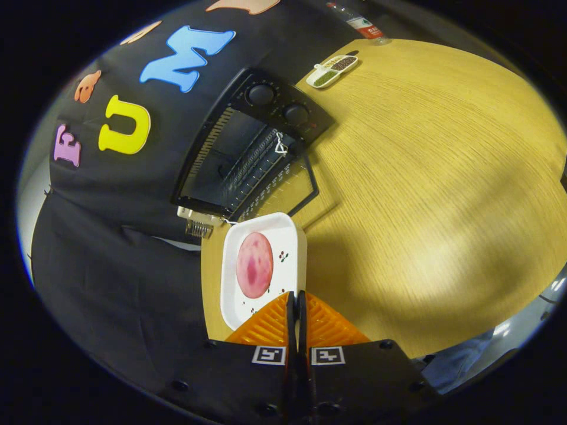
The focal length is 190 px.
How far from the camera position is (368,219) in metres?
0.20

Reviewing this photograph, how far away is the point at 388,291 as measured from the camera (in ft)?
0.51

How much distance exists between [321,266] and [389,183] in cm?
14.5

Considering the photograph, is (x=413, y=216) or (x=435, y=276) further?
(x=413, y=216)

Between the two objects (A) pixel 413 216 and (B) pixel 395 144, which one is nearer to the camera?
(A) pixel 413 216

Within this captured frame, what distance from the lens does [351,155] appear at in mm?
243

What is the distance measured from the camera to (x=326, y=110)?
31.6 centimetres

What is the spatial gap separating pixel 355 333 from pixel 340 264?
0.14m

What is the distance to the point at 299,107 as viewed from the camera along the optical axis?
0.763 feet

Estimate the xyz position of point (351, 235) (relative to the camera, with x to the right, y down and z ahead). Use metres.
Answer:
(0.080, 0.031, 0.212)

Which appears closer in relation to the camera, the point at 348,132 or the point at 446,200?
the point at 446,200

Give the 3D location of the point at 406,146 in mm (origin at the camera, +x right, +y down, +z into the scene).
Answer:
(143, -92, 177)

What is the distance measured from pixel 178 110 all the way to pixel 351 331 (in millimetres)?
848

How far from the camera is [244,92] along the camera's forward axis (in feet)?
0.68

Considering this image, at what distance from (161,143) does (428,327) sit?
969 millimetres

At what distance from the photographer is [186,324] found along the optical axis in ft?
1.78

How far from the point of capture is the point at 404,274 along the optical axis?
0.487 feet
